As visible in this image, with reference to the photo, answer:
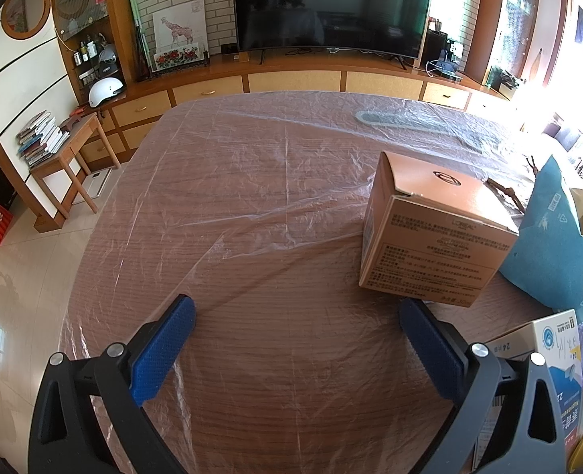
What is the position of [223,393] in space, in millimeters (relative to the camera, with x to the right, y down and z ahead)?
(-30, 68, 89)

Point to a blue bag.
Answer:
(556, 243)

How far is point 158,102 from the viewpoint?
3.928ft

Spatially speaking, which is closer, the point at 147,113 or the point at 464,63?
the point at 147,113

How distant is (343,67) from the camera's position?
118.5cm

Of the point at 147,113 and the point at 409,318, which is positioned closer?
the point at 409,318

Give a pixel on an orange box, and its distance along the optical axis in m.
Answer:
(432,231), 0.077 m

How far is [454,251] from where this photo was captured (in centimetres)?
7.9

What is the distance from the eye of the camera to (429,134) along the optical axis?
0.667 feet

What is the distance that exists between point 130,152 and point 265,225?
71.68 inches

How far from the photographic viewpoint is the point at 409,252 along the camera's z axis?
8.5 centimetres

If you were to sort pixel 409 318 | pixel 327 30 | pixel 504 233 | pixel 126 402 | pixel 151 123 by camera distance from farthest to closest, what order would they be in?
pixel 151 123, pixel 327 30, pixel 409 318, pixel 504 233, pixel 126 402

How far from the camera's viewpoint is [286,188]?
0.158m

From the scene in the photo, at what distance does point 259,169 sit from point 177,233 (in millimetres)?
72

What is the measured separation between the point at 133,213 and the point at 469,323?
0.729ft

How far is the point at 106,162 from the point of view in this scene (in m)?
1.421

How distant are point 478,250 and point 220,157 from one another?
0.176 m

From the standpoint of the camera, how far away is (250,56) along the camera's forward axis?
50.43 inches

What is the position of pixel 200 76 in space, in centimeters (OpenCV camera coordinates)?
(-53.2, -91.8, 113.9)
